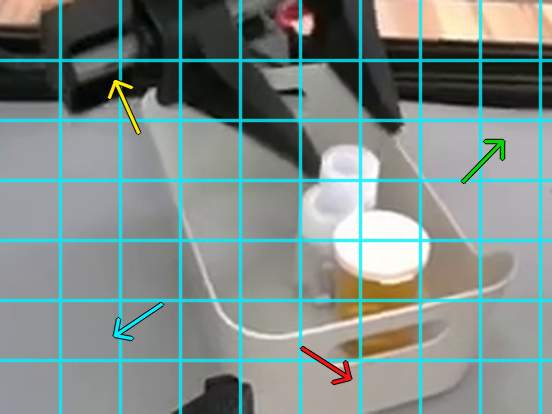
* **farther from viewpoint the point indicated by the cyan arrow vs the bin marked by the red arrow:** The point indicated by the cyan arrow
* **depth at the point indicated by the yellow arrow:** 0.337 m
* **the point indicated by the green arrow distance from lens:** 0.550 m
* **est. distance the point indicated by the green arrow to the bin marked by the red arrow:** 0.278 m
